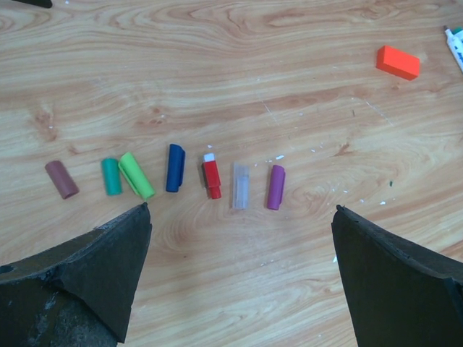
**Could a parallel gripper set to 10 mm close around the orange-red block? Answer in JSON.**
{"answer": false}

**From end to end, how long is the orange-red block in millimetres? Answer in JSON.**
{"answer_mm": 54}

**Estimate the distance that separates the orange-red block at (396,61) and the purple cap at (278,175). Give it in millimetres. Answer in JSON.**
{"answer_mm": 204}

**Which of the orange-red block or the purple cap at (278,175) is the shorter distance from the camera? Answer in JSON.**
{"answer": "purple cap"}

